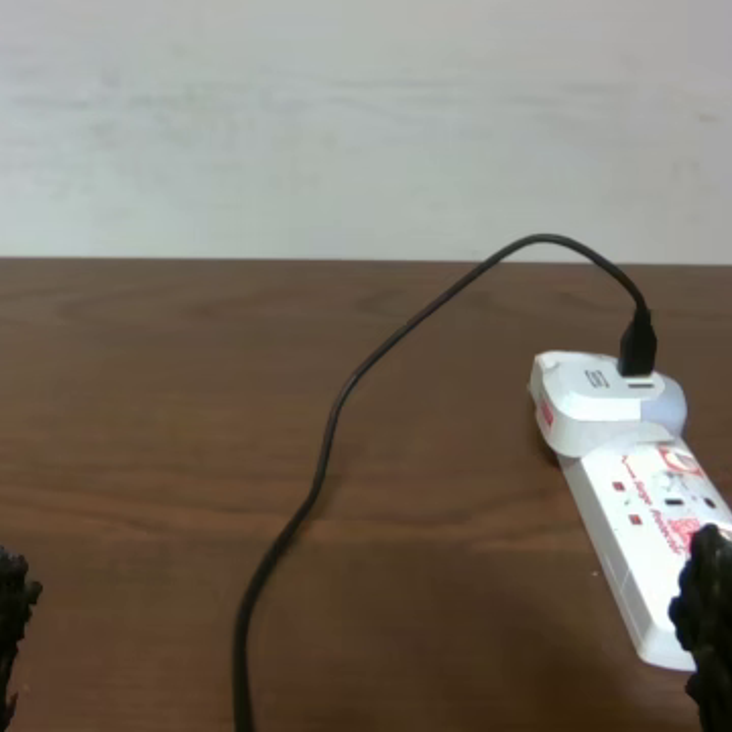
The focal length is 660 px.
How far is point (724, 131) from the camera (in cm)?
55.4
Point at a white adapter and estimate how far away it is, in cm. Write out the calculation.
Position in the image: (611, 417)
Edges: (586, 524), (701, 474)
Span in pixels = √((701 − 586)² + (524 − 474)²) = 125 px
Real span ≈ 5.9 cm
Depth = focal length × real span / span in pixels = 660 × 5.9 / 125 = 31.2 cm
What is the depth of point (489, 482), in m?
0.35
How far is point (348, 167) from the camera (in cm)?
58.0
